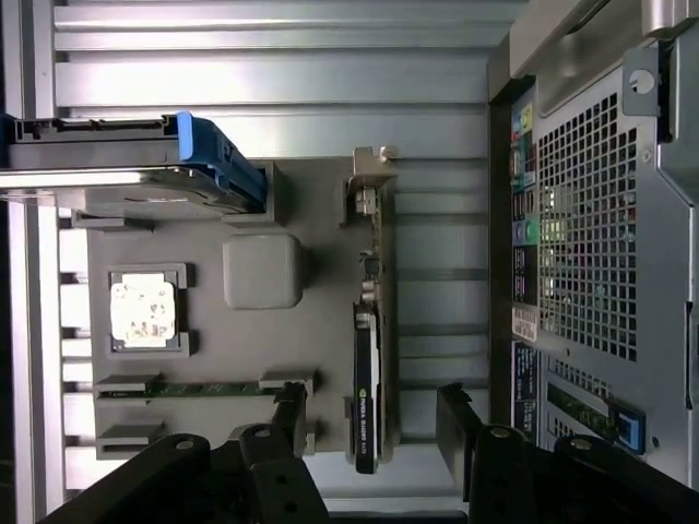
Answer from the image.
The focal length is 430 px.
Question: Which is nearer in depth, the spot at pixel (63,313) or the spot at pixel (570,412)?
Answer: The spot at pixel (570,412)

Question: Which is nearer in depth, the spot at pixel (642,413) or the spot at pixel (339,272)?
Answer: The spot at pixel (642,413)

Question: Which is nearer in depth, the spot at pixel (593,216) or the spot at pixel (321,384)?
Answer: The spot at pixel (593,216)

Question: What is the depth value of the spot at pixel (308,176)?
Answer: 12.1 inches

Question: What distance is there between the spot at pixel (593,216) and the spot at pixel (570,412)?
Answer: 4.7 inches

